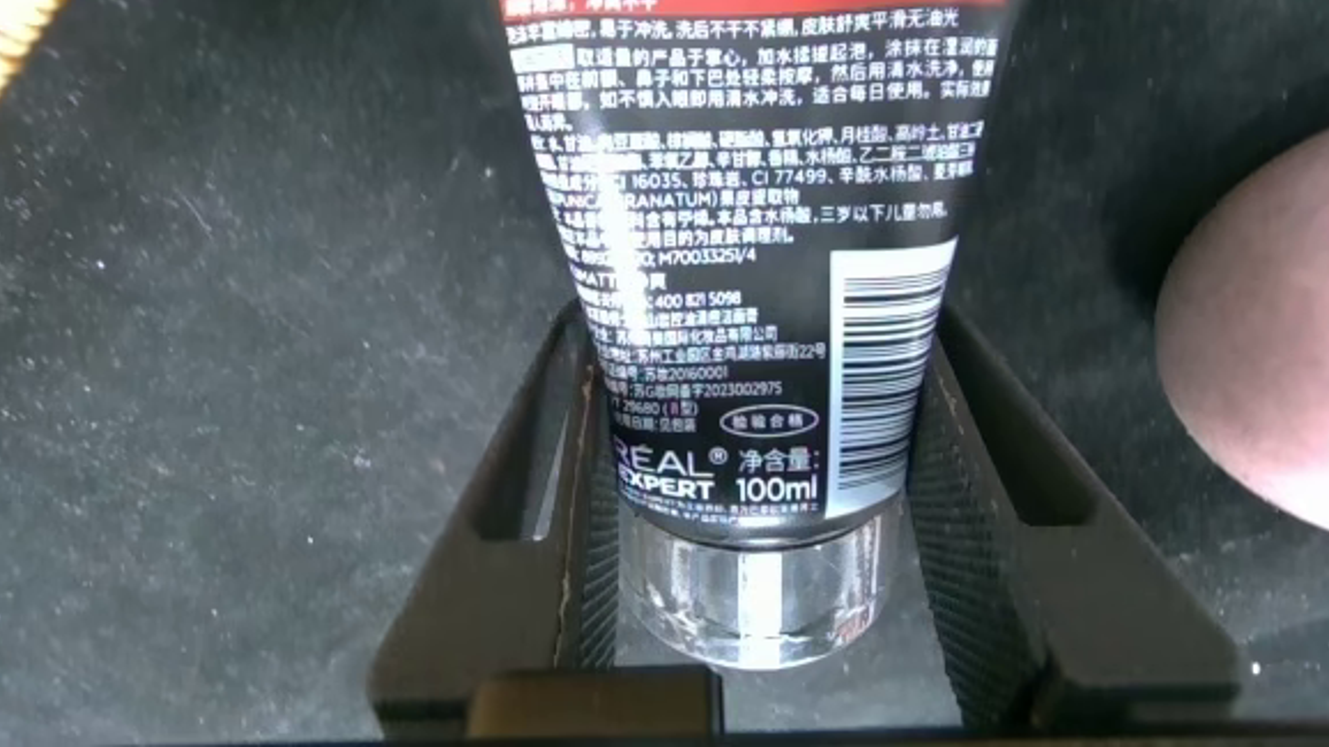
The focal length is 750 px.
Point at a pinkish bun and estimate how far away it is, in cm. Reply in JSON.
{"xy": [1323, 357], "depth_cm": 9.6}
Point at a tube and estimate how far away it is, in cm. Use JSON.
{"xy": [748, 150], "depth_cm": 7.7}
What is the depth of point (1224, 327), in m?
0.107
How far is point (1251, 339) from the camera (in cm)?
10.4
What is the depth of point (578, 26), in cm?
7.2
